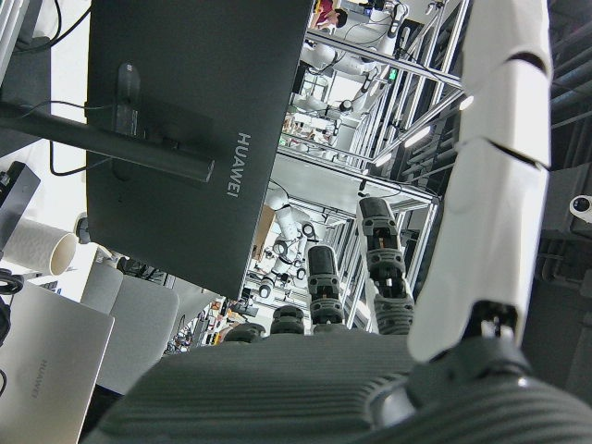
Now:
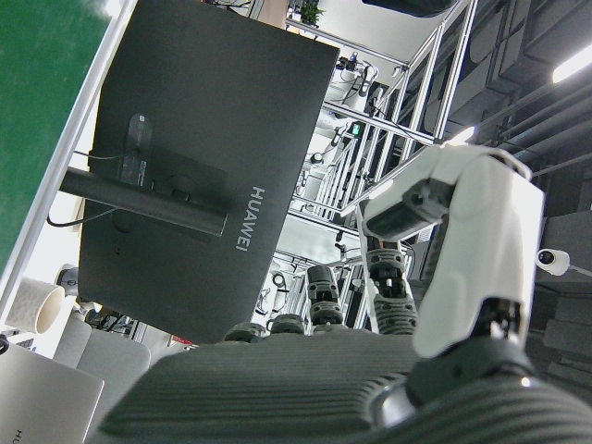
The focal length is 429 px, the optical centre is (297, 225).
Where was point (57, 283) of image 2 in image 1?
[76, 230]
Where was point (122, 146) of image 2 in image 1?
[114, 96]
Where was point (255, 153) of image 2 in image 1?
[239, 98]
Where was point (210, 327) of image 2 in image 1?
[210, 271]
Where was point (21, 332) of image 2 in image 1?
[44, 275]
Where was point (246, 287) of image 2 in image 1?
[240, 232]
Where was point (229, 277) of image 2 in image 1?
[223, 222]
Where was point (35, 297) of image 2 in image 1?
[47, 242]
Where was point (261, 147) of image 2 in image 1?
[244, 93]
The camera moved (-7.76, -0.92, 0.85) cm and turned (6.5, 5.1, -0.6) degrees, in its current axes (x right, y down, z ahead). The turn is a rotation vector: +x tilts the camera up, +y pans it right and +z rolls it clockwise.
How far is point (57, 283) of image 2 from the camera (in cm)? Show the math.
Same point in image 1: (76, 230)
Lens distortion: small
Corrected for the turn = (76, 230) rotated by (-6.5, -5.1, 0.6) degrees = (23, 278)
Shift in x = 23 - 57 = -34 px
Pixels from centre = 23 - 297 = -274 px
Depth = (focal length * move right - pixels from centre * move ahead) / shift = (429 * (-7.76) - (-274) * 0.85) / (-34) = (-3329.04 - (-232.9)) / (-34) = -3096.14 / (-34) = 91.1 cm
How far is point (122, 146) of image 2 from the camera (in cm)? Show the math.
Same point in image 1: (114, 96)
Lens distortion: small
Corrected for the turn = (114, 96) rotated by (-6.5, -5.1, 0.6) degrees = (74, 141)
Shift in x = 74 - 122 = -48 px
Pixels from centre = 74 - 297 = -223 px
Depth = (focal length * move right - pixels from centre * move ahead) / shift = (429 * (-7.76) - (-223) * 0.85) / (-48) = (-3329.04 - (-189.55)) / (-48) = -3139.49 / (-48) = 65.4 cm
